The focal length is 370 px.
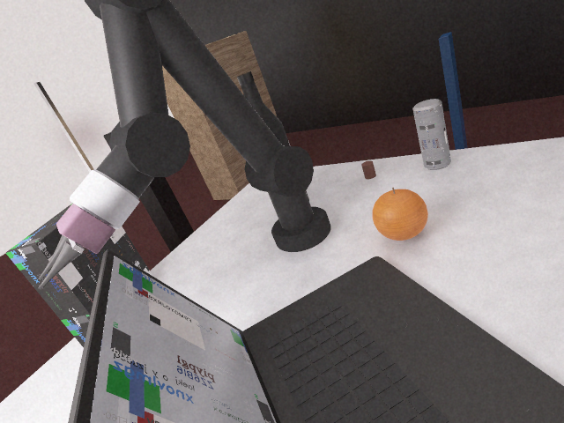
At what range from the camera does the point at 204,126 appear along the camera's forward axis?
2.827 meters

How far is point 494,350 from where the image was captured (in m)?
0.363

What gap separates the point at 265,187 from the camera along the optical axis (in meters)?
0.633

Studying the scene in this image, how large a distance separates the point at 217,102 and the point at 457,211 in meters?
0.420

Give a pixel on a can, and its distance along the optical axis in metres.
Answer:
(432, 134), 0.715 metres

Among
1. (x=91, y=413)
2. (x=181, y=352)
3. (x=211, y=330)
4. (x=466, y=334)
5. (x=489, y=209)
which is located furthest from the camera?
(x=489, y=209)

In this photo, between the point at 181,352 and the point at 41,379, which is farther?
the point at 41,379

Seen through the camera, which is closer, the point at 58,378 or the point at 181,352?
the point at 181,352

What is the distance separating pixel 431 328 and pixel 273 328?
201 millimetres

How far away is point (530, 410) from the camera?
12.08 inches

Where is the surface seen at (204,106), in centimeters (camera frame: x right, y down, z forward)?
(-11.5, -15.5, 54.1)

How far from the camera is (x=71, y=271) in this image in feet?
1.847

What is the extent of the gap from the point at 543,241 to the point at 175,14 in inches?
22.24

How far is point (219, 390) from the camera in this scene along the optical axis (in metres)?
0.339

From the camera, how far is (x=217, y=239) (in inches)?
32.63

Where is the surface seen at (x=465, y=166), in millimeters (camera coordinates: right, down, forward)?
(361, -87, 722)

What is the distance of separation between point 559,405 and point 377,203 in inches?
13.15

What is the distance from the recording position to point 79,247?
1.389 ft
